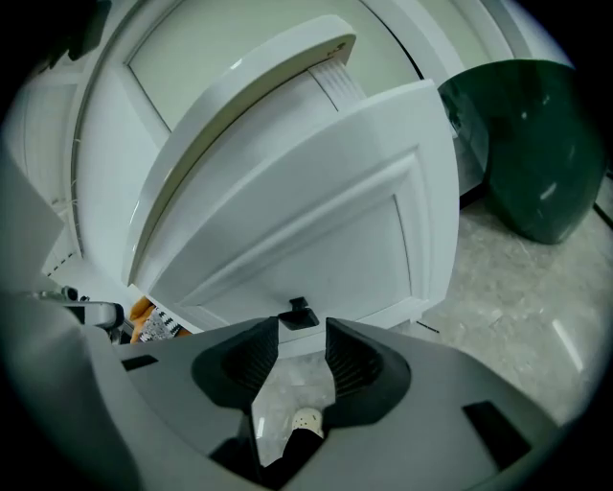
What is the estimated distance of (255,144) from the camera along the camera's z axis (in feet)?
0.590

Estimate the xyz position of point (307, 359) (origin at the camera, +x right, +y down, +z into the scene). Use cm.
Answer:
(1.0, 54.1, 58.6)

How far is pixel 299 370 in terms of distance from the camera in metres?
0.590

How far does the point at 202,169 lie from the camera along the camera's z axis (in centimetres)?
19.5

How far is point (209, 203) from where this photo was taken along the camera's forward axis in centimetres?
22.7

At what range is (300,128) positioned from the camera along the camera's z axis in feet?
0.555

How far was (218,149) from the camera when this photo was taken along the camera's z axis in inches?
7.09

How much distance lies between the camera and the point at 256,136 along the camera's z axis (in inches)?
6.85

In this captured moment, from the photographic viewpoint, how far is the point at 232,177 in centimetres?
20.5

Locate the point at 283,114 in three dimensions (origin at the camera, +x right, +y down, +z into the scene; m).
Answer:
(-0.031, -0.180, 0.158)

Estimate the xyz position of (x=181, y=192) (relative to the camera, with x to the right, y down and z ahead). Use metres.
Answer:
(-0.233, -0.100, 0.213)

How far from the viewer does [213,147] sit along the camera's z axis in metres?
0.177
